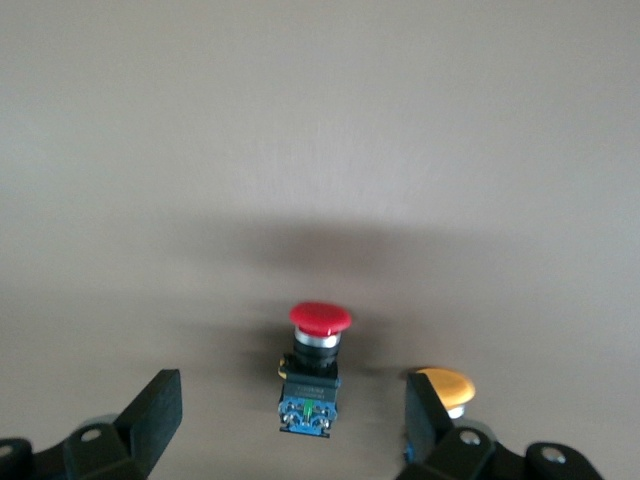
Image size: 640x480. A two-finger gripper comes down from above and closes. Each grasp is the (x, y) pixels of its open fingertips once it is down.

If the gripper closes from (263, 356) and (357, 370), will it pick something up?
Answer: Yes

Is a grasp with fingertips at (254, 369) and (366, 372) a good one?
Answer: Yes

